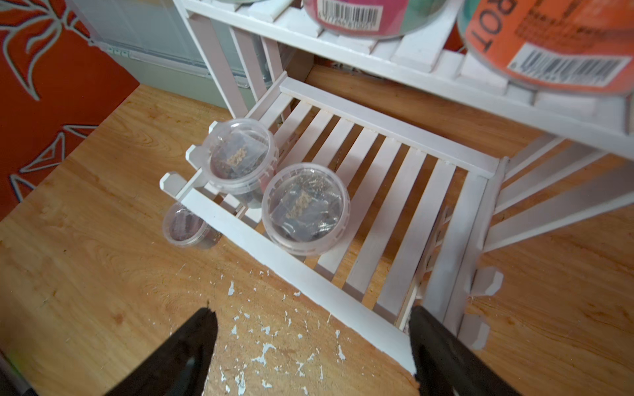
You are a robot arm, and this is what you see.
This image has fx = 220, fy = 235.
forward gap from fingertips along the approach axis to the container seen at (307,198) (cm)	9.5
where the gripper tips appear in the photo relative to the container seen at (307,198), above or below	below
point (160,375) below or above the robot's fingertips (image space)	below
